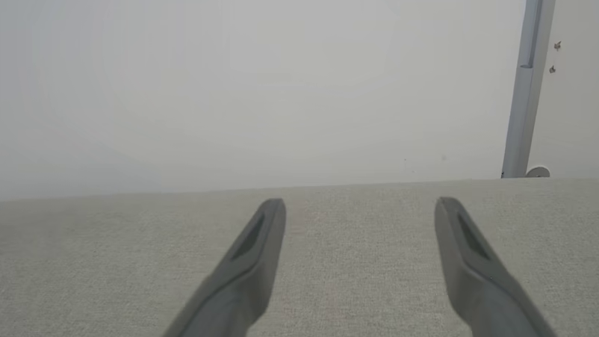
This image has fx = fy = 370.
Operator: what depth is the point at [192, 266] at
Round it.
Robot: It's roughly 36cm from the lens.
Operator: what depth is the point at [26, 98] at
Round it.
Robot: It's roughly 59cm from the lens.
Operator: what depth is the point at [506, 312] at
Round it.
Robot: It's roughly 7cm from the lens.
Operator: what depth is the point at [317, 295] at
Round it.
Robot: It's roughly 30cm from the lens.
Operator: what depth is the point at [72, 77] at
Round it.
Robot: It's roughly 56cm from the lens.
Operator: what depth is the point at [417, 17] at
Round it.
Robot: It's roughly 44cm from the lens.
